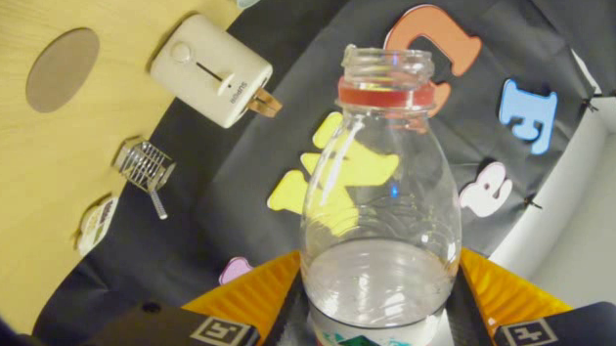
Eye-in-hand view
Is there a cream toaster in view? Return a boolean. True
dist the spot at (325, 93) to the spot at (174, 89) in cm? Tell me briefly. roughly 46.9 centimeters
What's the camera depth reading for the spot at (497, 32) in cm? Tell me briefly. About 83.2 centimeters from the camera.
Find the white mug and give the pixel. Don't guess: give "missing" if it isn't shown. missing
